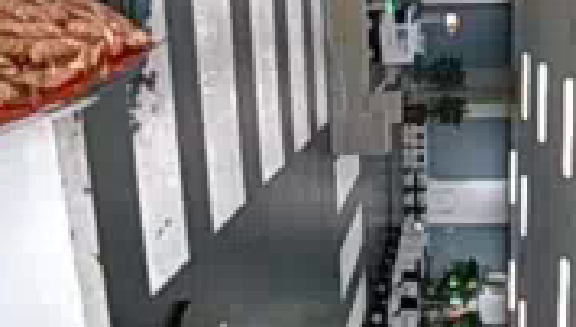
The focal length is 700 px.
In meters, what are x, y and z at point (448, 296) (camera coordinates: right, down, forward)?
(2.544, 2.102, 10.858)

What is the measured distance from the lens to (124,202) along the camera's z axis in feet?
8.298

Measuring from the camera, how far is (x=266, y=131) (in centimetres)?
442.2

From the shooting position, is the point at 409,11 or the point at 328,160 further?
the point at 409,11

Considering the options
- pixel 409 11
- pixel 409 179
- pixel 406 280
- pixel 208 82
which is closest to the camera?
pixel 208 82

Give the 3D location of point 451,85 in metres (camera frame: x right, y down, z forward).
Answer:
(2.759, -1.309, 11.569)

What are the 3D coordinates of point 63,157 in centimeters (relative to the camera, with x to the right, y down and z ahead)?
(-63.9, -1.8, 213.6)

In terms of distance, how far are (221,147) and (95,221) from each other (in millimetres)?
1269

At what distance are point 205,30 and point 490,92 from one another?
29.334 ft

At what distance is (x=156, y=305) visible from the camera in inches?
109.26

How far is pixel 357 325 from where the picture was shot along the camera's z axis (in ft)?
27.627

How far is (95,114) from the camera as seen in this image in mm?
2340

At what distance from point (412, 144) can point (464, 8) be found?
2.446m

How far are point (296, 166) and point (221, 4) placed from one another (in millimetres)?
1839

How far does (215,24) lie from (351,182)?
190.81 inches

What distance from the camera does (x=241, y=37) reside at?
12.749 ft

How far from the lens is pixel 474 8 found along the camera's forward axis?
11.377 meters

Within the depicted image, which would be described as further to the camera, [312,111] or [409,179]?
[409,179]

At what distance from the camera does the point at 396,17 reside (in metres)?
9.150

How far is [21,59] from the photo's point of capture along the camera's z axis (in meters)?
0.321

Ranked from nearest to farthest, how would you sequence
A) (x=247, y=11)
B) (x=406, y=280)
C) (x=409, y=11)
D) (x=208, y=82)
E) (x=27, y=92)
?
(x=27, y=92) < (x=208, y=82) < (x=247, y=11) < (x=409, y=11) < (x=406, y=280)

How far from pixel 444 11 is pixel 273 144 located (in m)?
7.824

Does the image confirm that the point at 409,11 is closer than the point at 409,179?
Yes
